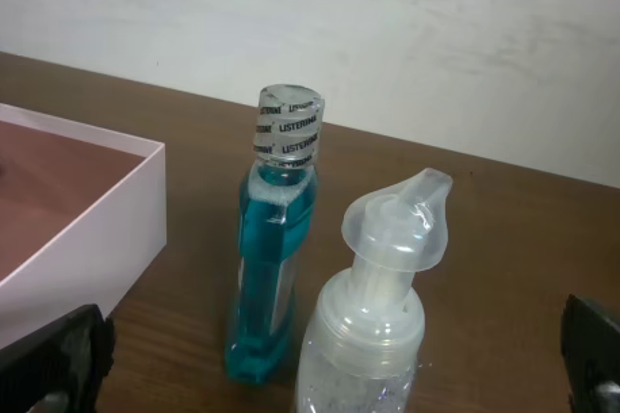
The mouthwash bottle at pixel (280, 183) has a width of 3.1 cm.
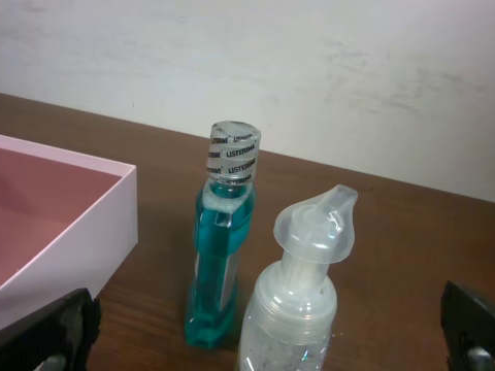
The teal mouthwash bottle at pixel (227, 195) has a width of 3.3 cm.
